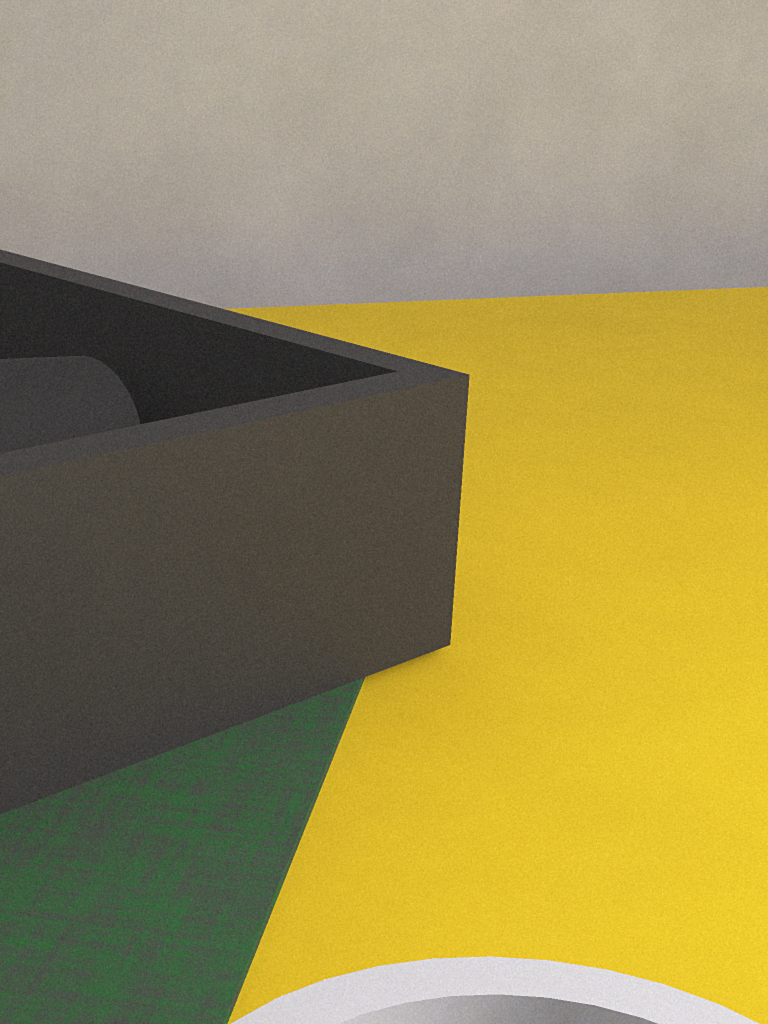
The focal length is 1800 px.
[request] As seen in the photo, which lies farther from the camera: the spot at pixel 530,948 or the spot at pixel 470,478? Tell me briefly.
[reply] Farther: the spot at pixel 470,478
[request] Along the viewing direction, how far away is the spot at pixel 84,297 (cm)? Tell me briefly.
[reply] Approximately 54.4 centimeters.
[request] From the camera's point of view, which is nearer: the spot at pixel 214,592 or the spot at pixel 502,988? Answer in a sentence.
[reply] The spot at pixel 502,988 is closer.
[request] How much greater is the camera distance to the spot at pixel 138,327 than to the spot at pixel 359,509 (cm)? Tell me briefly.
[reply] Around 8.5 centimeters deeper.
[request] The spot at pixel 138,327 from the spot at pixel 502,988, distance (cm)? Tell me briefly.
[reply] 31.7 centimeters
